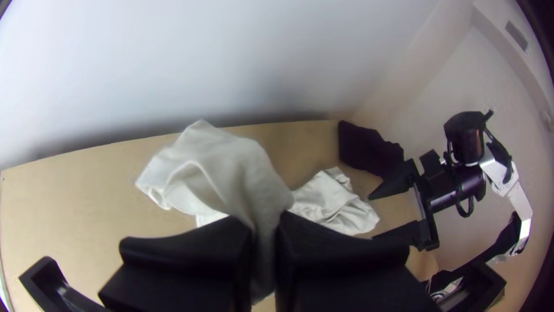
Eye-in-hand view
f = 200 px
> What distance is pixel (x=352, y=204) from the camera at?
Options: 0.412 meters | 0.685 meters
0.412 meters
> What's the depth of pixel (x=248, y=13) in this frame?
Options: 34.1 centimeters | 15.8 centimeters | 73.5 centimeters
34.1 centimeters
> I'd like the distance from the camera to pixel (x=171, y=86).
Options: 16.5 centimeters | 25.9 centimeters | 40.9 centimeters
40.9 centimeters
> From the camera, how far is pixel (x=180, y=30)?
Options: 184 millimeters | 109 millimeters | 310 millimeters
310 millimeters
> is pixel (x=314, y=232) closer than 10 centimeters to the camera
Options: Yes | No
Yes
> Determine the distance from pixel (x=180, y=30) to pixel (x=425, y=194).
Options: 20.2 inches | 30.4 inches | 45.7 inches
20.2 inches
